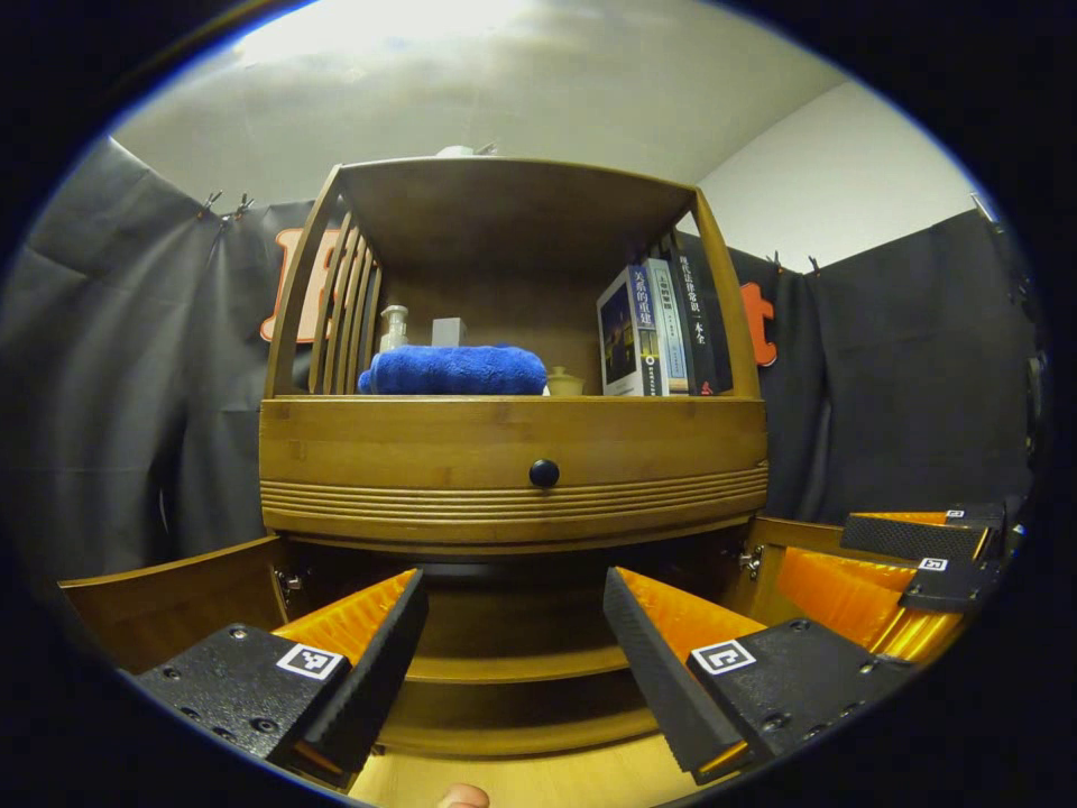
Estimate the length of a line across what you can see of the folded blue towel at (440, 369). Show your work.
Physical size: about 17.6 cm
Edges: (368, 369), (545, 369)
Size in pixels = 545 - 368 = 177 px
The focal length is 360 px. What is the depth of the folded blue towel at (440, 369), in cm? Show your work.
Distance = focal length * physical size / size in pixels = 360 * 17.6 / 177 = 35.8 cm
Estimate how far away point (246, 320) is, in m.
0.608
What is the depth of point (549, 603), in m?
0.520
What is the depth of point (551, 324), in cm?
69.7
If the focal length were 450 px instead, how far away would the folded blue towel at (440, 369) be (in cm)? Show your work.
Distance = focal length * physical size / size in pixels = 450 * 17.6 / 177 = 44.7 cm
